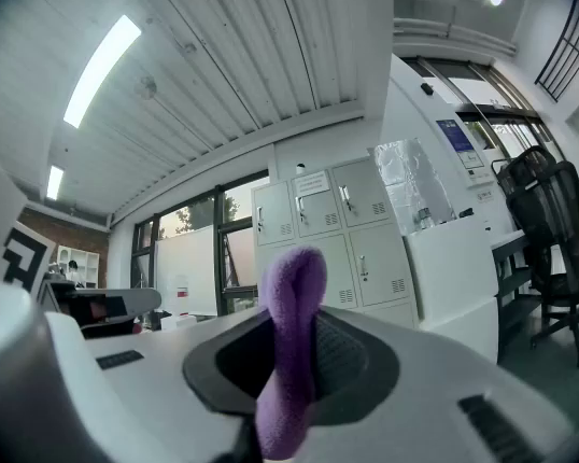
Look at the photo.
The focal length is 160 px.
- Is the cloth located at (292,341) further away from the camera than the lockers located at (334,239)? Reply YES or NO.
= NO
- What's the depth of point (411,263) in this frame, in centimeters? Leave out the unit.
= 79.2
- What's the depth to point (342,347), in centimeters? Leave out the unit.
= 6.8
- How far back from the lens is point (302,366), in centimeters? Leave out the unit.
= 8.6
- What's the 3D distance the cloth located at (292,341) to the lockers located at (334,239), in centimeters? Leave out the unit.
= 88.5
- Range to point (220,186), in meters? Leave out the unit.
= 2.313
